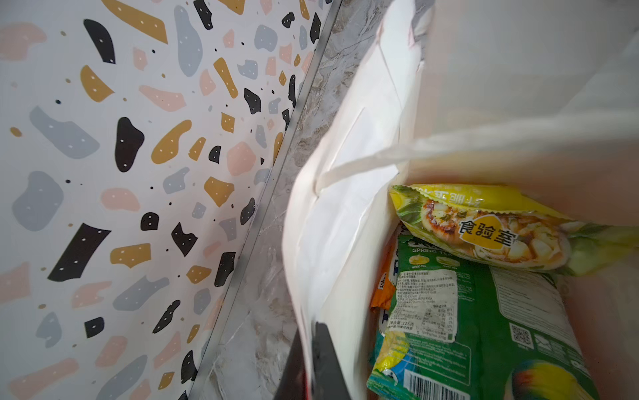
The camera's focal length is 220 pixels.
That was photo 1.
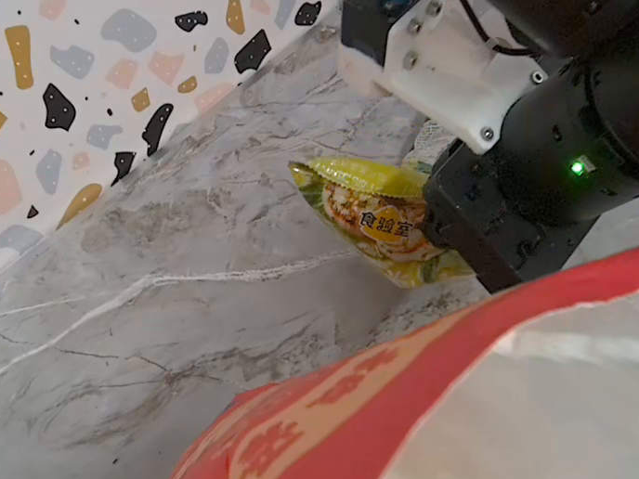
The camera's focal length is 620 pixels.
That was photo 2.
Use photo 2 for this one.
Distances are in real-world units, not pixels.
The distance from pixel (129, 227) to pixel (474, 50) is 36.1 centimeters.
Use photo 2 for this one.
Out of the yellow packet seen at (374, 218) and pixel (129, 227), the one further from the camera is pixel (129, 227).
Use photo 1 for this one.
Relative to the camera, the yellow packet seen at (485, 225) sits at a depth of 15.2 centimeters.
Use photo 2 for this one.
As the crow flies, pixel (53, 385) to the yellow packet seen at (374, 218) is 26.3 centimeters.
